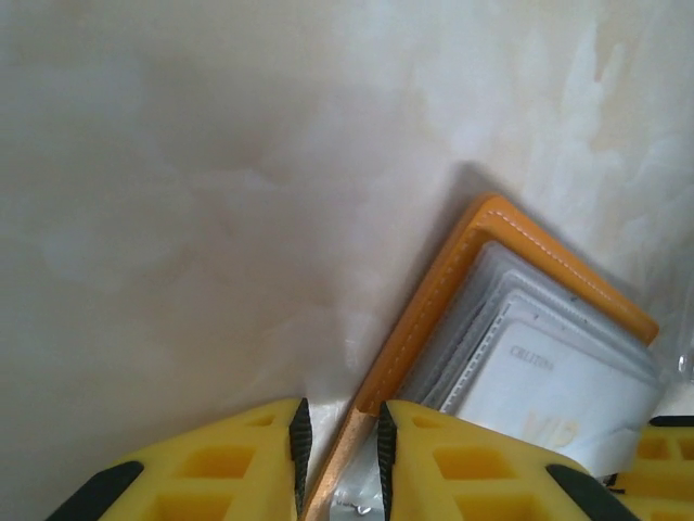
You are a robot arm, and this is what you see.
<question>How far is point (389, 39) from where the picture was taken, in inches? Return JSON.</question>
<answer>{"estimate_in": 3.1}</answer>
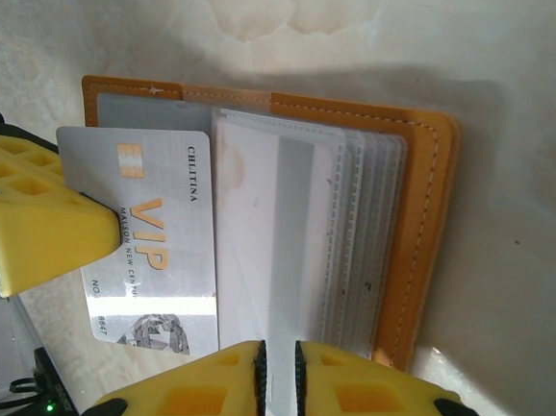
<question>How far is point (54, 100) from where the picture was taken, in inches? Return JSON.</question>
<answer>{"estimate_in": 10.9}</answer>
